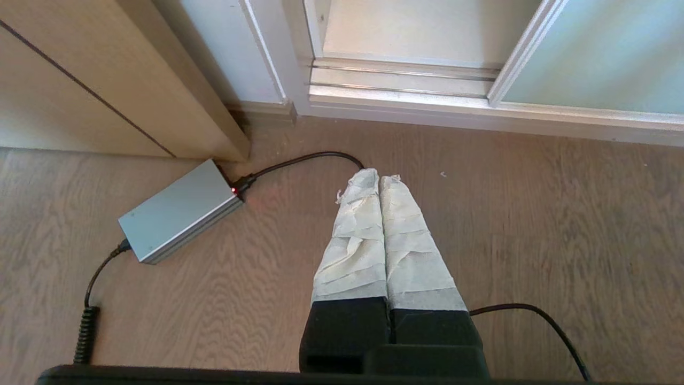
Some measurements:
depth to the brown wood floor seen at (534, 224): 684 millimeters
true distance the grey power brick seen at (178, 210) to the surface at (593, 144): 849 millimeters
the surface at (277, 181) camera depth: 731 millimeters
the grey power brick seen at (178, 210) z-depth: 666 millimeters
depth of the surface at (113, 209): 725 millimeters
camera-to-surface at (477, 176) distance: 717 millimeters
